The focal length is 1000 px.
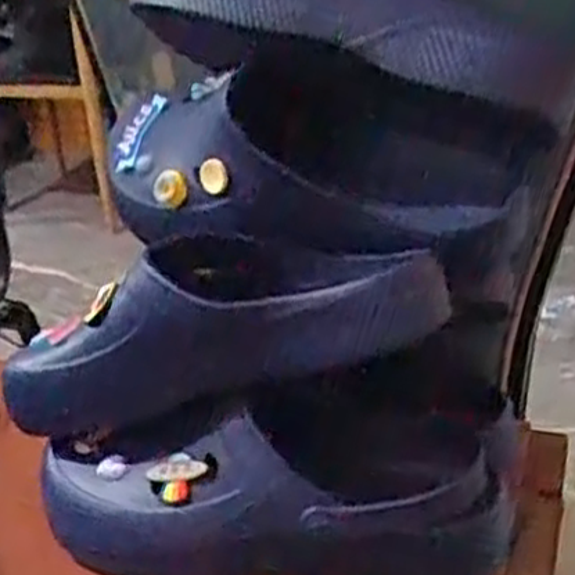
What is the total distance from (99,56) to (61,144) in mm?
1896

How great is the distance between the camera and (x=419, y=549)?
0.559m

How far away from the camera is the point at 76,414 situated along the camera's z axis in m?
0.615

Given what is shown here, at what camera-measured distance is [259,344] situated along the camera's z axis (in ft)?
1.849

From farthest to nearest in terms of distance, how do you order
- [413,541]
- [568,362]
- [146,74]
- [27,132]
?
[27,132] > [568,362] > [146,74] > [413,541]

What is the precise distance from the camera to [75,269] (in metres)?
2.327

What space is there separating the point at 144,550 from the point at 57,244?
188.4cm

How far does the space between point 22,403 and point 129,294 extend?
0.377 feet

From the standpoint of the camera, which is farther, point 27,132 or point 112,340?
point 27,132

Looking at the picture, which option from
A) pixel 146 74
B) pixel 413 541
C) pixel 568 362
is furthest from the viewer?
pixel 568 362

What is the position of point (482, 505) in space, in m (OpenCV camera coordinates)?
(0.116, 0.129, 0.587)

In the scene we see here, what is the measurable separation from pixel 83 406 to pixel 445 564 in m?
0.237

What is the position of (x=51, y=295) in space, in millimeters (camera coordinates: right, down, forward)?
(-524, 19, 2211)

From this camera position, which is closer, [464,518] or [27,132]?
[464,518]

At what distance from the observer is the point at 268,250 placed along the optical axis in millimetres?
622

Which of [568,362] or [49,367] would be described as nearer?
[49,367]

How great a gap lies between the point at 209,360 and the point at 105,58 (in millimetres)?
360

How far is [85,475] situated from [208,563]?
96 millimetres

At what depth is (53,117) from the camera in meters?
2.591

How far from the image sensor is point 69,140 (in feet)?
8.762

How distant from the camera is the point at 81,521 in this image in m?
0.599

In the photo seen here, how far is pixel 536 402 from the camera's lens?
1.785 meters

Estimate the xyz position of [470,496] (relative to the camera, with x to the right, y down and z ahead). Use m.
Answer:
(0.109, 0.124, 0.587)
